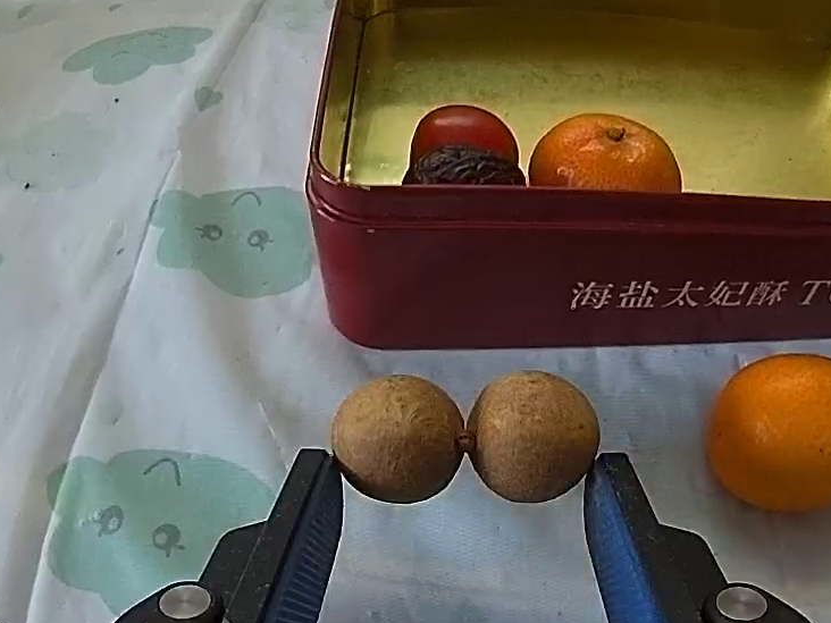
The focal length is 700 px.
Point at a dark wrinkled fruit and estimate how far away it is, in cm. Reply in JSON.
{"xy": [459, 161], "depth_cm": 16.8}
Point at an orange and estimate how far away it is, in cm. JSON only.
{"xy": [794, 438], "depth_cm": 13.0}
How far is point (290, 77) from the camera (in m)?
0.25
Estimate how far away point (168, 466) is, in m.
0.15
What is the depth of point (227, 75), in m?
0.26
